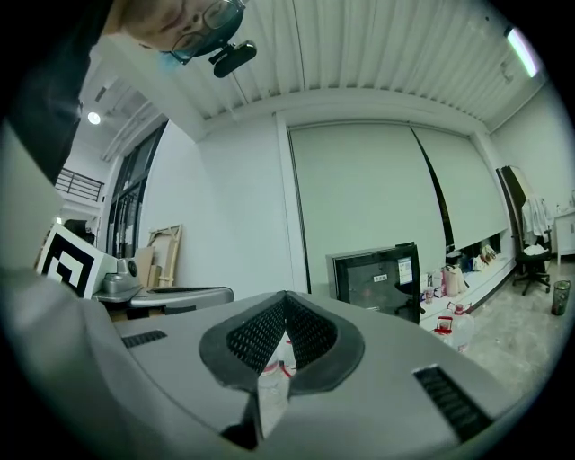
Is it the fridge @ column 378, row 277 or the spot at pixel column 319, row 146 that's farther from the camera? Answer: spot at pixel column 319, row 146
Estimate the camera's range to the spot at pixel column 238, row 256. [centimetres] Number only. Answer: 120.8
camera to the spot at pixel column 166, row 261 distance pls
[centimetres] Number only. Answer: 116.8
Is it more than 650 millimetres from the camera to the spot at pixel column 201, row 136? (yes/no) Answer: Yes.
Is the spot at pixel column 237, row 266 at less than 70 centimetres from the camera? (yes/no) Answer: No.
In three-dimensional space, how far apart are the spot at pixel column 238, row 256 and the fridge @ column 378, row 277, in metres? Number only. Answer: 1.109
